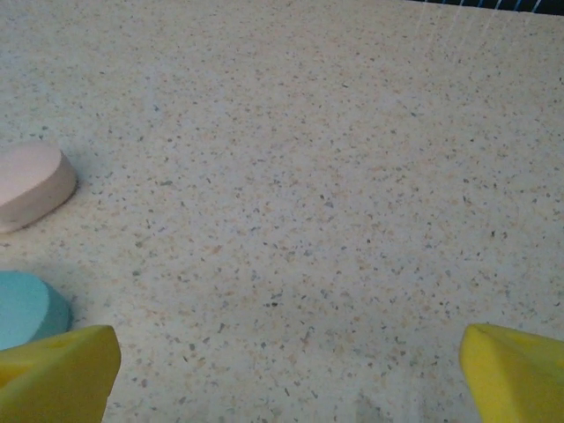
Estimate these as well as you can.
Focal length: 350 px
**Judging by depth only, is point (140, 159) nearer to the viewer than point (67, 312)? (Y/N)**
N.

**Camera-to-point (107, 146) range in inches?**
9.1

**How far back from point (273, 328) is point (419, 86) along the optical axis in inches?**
4.3

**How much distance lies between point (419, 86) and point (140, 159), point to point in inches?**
8.6

